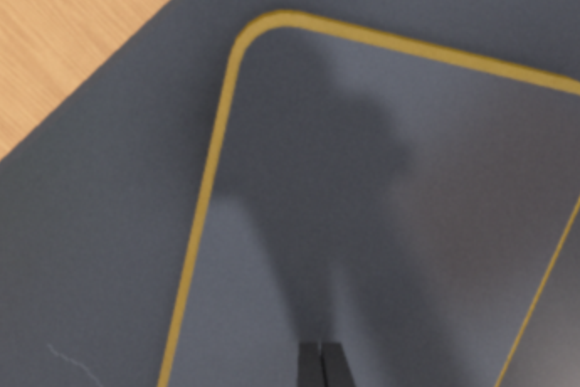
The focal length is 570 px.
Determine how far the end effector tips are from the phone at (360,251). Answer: about 0.9 in
